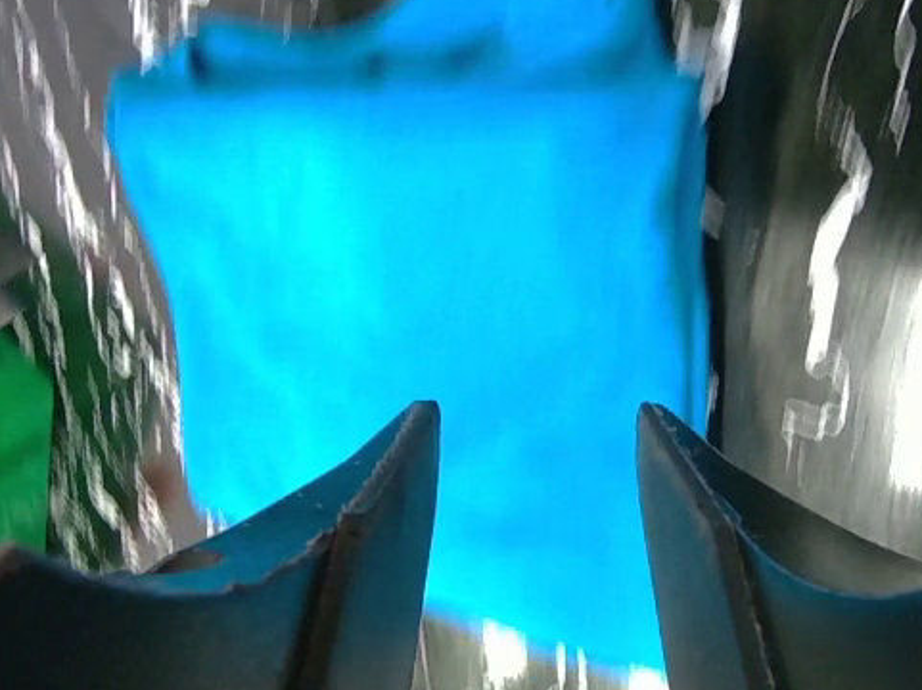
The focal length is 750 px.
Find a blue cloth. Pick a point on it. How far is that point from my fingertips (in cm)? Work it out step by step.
Where the fingertips would meet: at (535, 414), depth ≈ 14.9 cm
Blue cloth: at (436, 198), depth ≈ 20.6 cm
Forward = object depth - fingertip depth = 20.6 - 14.9 = 5.7 cm
Right of the fingertips ≈ -2.8 cm
Down from the fingertips ≈ -5.2 cm
Distance = √(forward² + right² + down²) = √(5.7² + (-2.8)² + (-5.2)²) = 8.2 cm
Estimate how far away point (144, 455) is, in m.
0.44
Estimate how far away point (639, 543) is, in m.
0.21
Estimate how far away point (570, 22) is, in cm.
18.6
